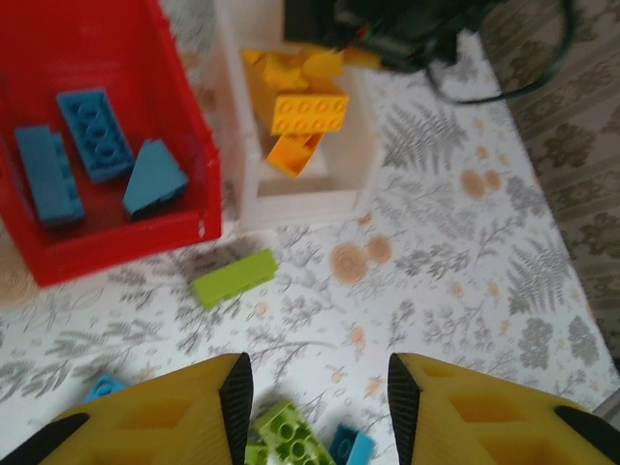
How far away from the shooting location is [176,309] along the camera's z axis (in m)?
0.284

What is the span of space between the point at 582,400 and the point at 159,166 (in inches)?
21.00

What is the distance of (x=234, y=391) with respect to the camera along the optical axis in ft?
0.256

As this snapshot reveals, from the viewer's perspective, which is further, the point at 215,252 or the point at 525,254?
the point at 525,254

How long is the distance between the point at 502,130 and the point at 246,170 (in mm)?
421

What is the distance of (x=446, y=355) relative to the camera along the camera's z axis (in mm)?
381

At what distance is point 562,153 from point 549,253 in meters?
0.171

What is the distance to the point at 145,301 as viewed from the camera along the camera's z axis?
27.7 cm

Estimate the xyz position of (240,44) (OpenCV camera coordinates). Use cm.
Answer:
(-6.4, -16.6, 33.0)

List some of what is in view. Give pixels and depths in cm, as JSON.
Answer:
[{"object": "red bin", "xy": [116, 236], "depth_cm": 24.1}, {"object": "green lego", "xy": [232, 278], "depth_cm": 27.7}, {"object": "table", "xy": [465, 270], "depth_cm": 42.4}]

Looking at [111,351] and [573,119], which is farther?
[573,119]

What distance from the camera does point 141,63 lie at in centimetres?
29.5

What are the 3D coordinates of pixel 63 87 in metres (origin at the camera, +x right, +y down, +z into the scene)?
(-0.193, -0.112, 0.288)

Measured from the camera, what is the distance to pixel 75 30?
266 mm

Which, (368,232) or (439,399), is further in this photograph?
(368,232)

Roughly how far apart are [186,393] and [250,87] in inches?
11.65

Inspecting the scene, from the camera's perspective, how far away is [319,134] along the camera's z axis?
1.072ft

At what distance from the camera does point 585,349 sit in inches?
18.78
